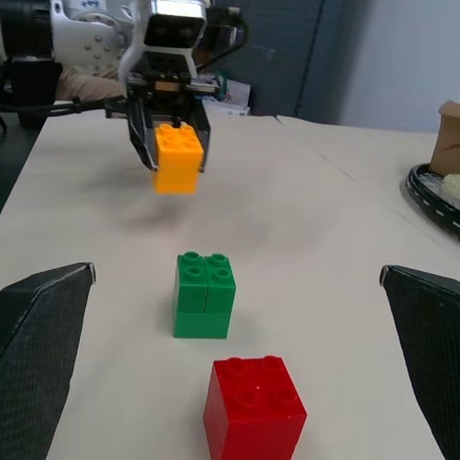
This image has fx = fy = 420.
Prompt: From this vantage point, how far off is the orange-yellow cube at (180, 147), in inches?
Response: About 12.0 inches.

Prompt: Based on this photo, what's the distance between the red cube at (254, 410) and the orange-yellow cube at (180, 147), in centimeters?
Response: About 20.8 centimeters.

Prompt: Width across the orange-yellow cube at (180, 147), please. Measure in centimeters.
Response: About 3.4 centimeters.

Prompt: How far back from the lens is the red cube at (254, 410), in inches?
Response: About 6.0 inches.

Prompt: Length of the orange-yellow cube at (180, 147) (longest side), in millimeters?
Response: About 50 millimeters.

